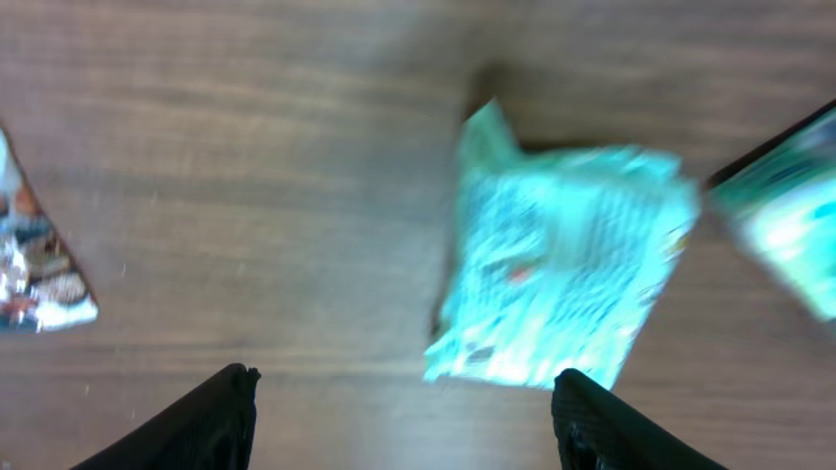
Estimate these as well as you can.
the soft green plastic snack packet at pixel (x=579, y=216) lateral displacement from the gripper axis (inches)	2.0 to the right
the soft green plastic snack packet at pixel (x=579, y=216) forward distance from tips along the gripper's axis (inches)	1.8
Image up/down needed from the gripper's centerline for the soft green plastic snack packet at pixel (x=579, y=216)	up
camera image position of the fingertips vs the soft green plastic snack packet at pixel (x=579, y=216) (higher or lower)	lower
